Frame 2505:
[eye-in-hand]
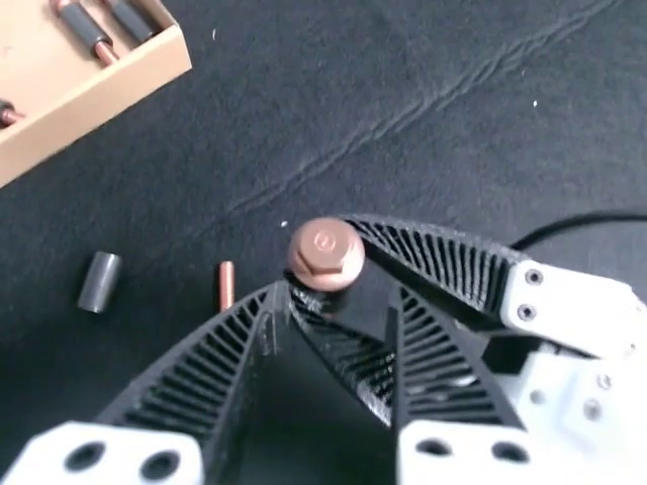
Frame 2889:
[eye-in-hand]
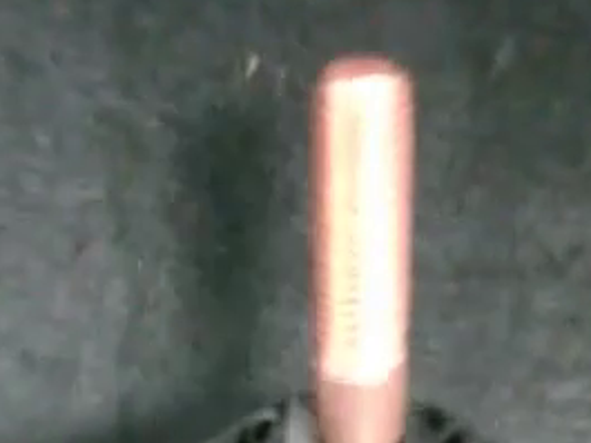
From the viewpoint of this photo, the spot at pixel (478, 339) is 13.5 cm away.
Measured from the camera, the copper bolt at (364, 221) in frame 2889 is 10.6 cm away.
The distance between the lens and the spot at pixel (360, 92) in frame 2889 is 10.1 cm.
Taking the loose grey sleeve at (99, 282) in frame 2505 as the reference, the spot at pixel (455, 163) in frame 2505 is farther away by 5.1 cm.
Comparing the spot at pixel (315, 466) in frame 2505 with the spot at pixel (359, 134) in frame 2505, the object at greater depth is the spot at pixel (359, 134) in frame 2505.
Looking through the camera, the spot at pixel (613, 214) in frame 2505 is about 31.9 cm away.
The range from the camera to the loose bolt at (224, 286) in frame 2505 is 28.4 cm.
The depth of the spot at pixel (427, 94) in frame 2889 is 12.2 cm.
